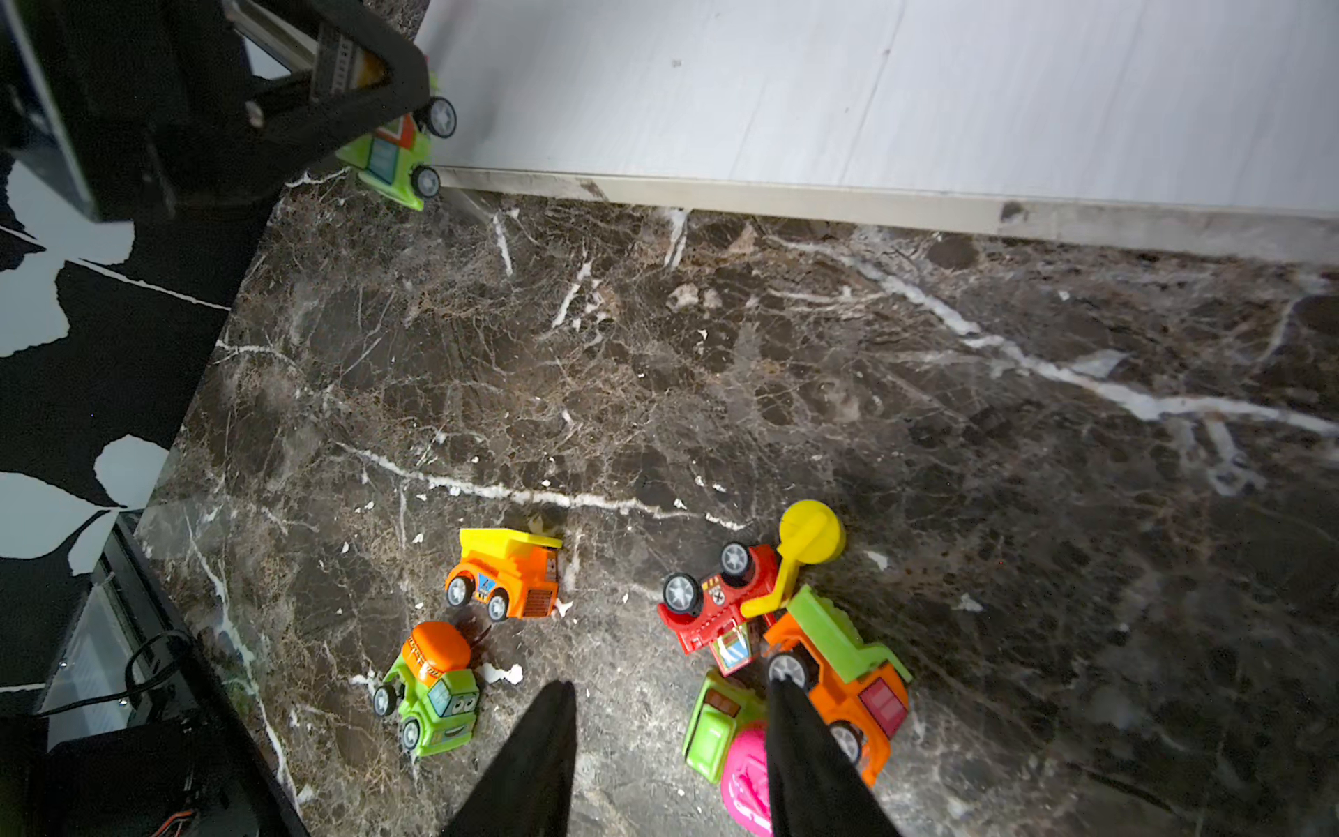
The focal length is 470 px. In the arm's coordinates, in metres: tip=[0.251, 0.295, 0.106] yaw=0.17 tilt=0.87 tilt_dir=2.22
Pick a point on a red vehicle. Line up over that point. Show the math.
Red vehicle: pixel (714, 601)
Going straight down, the gripper lands at: (767, 651)
Offset right in the image ~ -0.016 m
Offset up in the image ~ 0.014 m
Image right, in the arm's axes = (cos(yaw), sin(yaw)) = (cos(0.17), sin(0.17)) = (0.986, 0.169)
Image up, in the arm's axes = (-sin(yaw), cos(yaw)) = (-0.169, 0.986)
Move = offset right * image right + offset up * image up = -0.016 * (0.986, 0.169) + 0.014 * (-0.169, 0.986) = (-0.018, 0.011) m
Goal = tip + move = (0.251, 0.295) + (-0.018, 0.011) = (0.233, 0.306) m
Distance to move = sqrt((-0.018)**2 + 0.011**2) = 0.021 m
Lined up to begin with (within 0.02 m)? 0.021 >= 0.02, so no
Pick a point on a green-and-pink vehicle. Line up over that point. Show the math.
Green-and-pink vehicle: pixel (717, 732)
Going straight down, the gripper lands at: (767, 651)
Offset right in the image ~ -0.015 m
Offset up in the image ~ -0.023 m
Image right, in the arm's axes = (cos(yaw), sin(yaw)) = (cos(0.17), sin(0.17)) = (0.986, 0.169)
Image up, in the arm's axes = (-sin(yaw), cos(yaw)) = (-0.169, 0.986)
Move = offset right * image right + offset up * image up = -0.015 * (0.986, 0.169) + (-0.023) * (-0.169, 0.986) = (-0.011, -0.025) m
Goal = tip + move = (0.251, 0.295) + (-0.011, -0.025) = (0.240, 0.270) m
Distance to move = sqrt((-0.011)**2 + (-0.025)**2) = 0.027 m
Lined up to begin with (within 0.02 m)? 0.027 >= 0.02, so no
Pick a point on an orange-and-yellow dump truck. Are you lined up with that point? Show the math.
Orange-and-yellow dump truck: pixel (508, 573)
Going straight down, the gripper lands at: (767, 651)
Offset right in the image ~ -0.113 m
Offset up in the image ~ 0.021 m
Image right, in the arm's axes = (cos(yaw), sin(yaw)) = (cos(0.17), sin(0.17)) = (0.986, 0.169)
Image up, in the arm's axes = (-sin(yaw), cos(yaw)) = (-0.169, 0.986)
Move = offset right * image right + offset up * image up = -0.113 * (0.986, 0.169) + 0.021 * (-0.169, 0.986) = (-0.115, 0.002) m
Goal = tip + move = (0.251, 0.295) + (-0.115, 0.002) = (0.136, 0.297) m
Distance to move = sqrt((-0.115)**2 + 0.002**2) = 0.115 m
Lined up (within 0.02 m)? 0.115 >= 0.02, so no
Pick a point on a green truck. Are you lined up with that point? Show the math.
Green truck: pixel (392, 155)
Going straight down, the gripper lands at: (767, 651)
Offset right in the image ~ -0.121 m
Offset up in the image ~ 0.172 m
Image right, in the arm's axes = (cos(yaw), sin(yaw)) = (cos(0.17), sin(0.17)) = (0.986, 0.169)
Image up, in the arm's axes = (-sin(yaw), cos(yaw)) = (-0.169, 0.986)
Move = offset right * image right + offset up * image up = -0.121 * (0.986, 0.169) + 0.172 * (-0.169, 0.986) = (-0.148, 0.149) m
Goal = tip + move = (0.251, 0.295) + (-0.148, 0.149) = (0.103, 0.444) m
Distance to move = sqrt((-0.148)**2 + 0.149**2) = 0.210 m
Lined up (within 0.02 m)? 0.210 >= 0.02, so no
